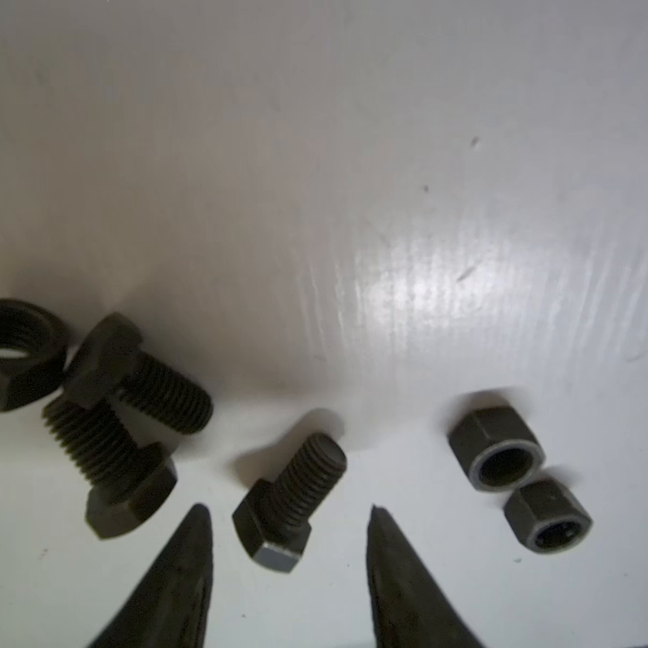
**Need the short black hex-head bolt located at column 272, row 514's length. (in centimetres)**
4.0 centimetres

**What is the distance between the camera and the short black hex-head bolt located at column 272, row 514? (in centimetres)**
10.3 centimetres

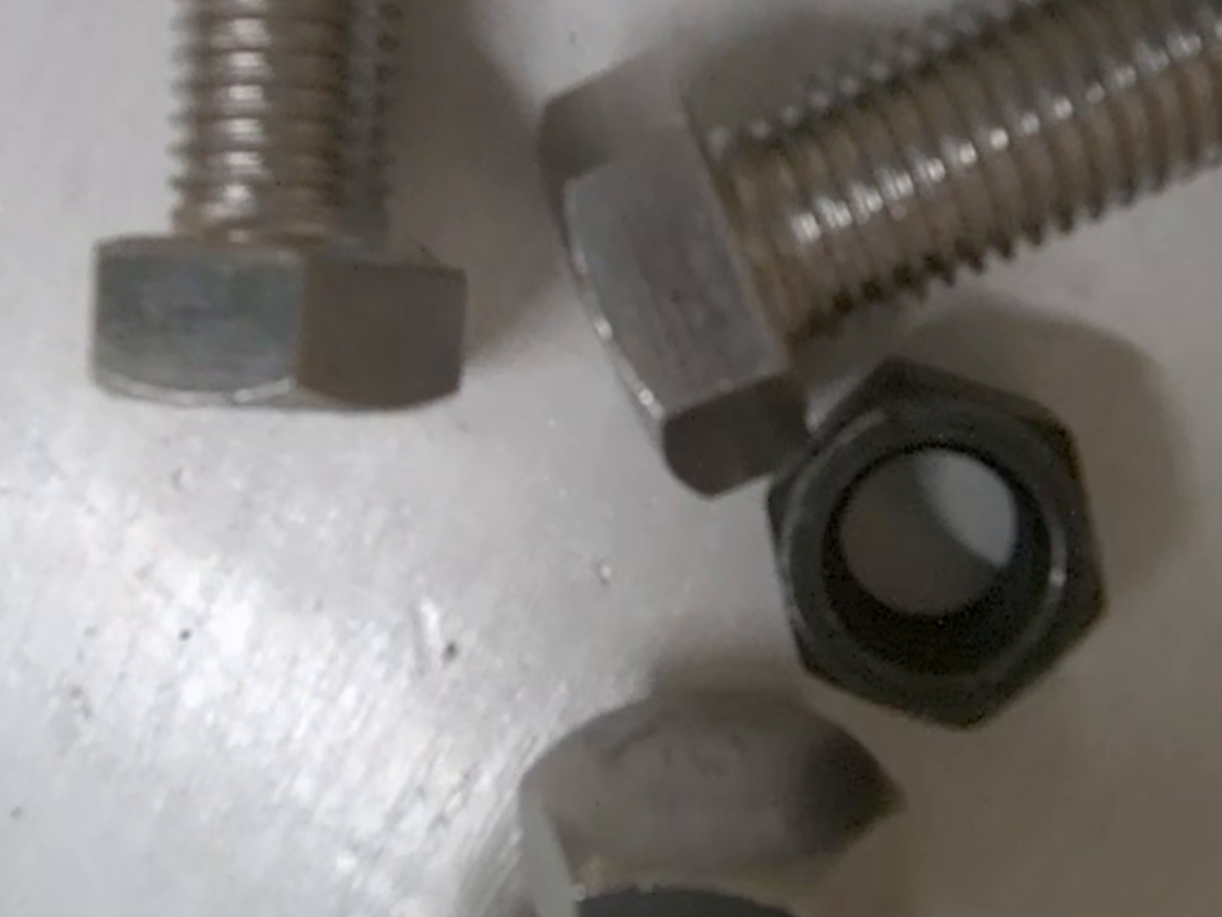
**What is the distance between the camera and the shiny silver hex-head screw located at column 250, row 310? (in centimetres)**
7.7 centimetres

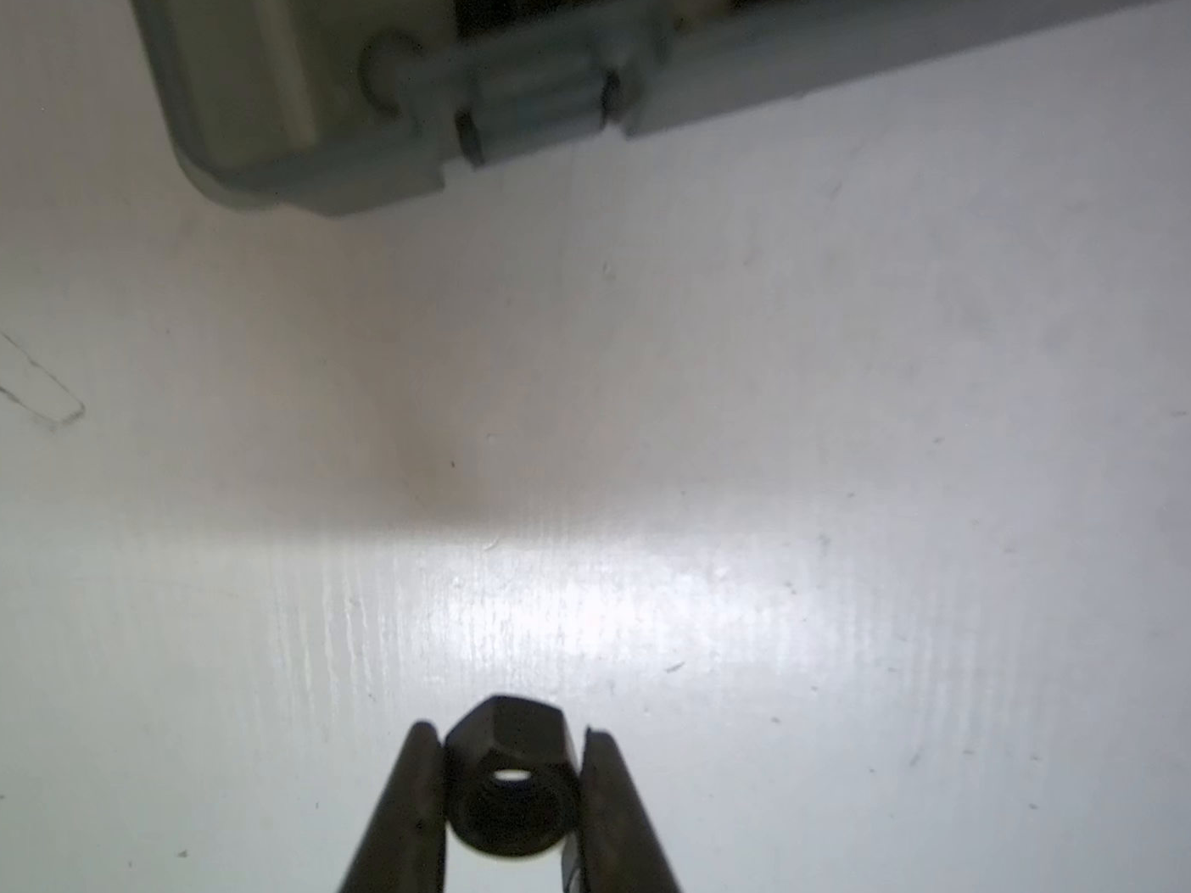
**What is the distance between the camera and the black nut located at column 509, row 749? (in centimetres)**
8.3 centimetres

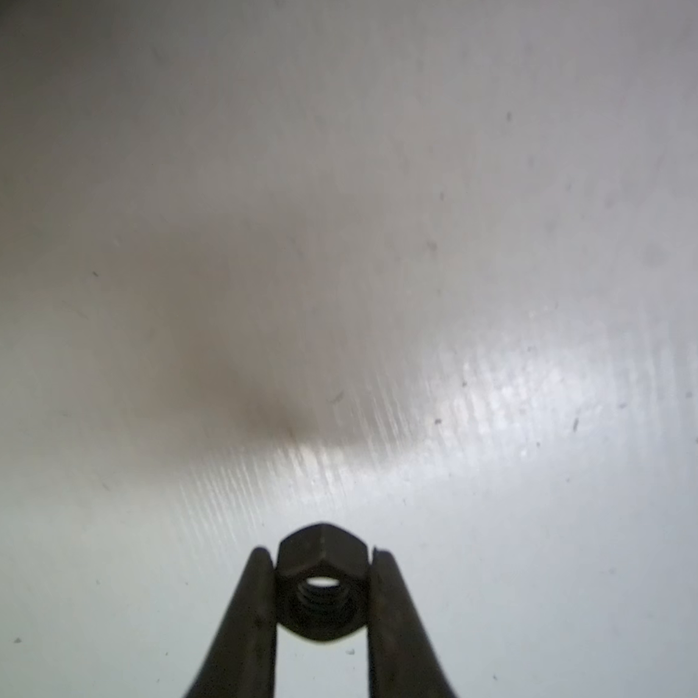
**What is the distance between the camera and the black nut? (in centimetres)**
8.3 centimetres

